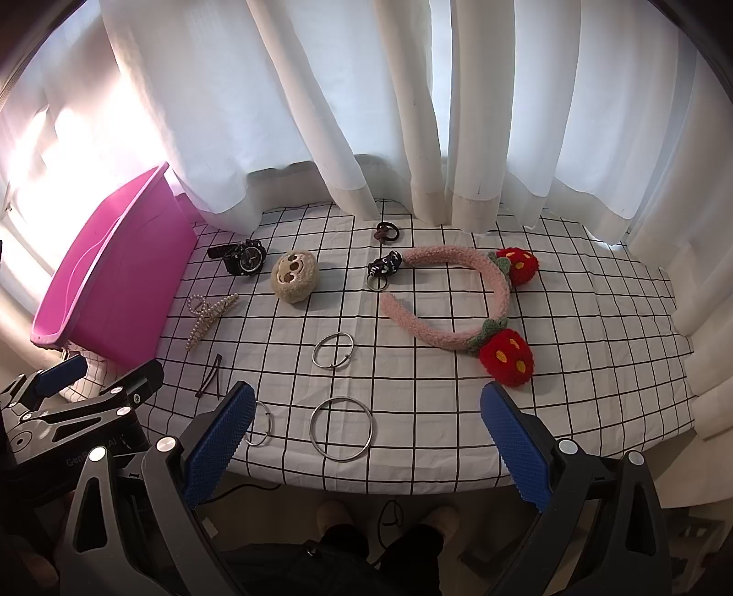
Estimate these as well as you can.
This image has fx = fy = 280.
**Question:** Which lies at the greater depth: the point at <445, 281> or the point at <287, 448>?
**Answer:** the point at <445, 281>

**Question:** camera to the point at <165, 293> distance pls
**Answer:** about 39.2 cm

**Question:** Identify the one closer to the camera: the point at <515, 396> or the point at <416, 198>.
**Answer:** the point at <515, 396>

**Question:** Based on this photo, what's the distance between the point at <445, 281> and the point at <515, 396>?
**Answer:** about 17.6 cm

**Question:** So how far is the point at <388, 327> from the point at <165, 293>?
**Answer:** about 37.9 cm

